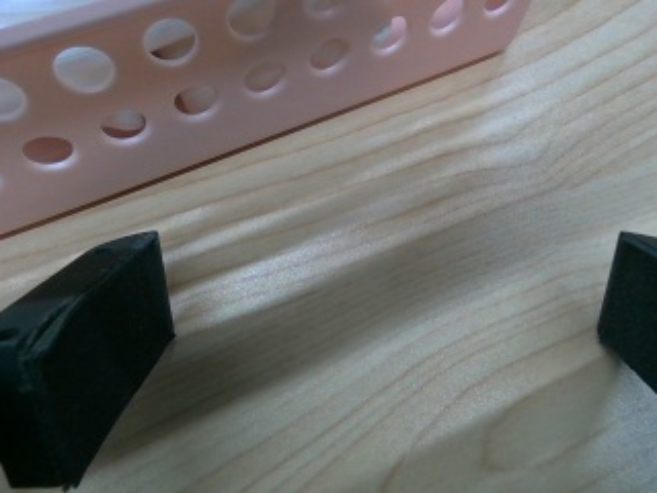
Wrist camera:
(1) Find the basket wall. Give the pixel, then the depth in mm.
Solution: <169, 93>, 87 millimeters
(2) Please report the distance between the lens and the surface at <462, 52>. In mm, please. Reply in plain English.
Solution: Somewhere near 115 millimeters.
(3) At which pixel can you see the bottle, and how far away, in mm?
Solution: The camera can't see the bottle from here.
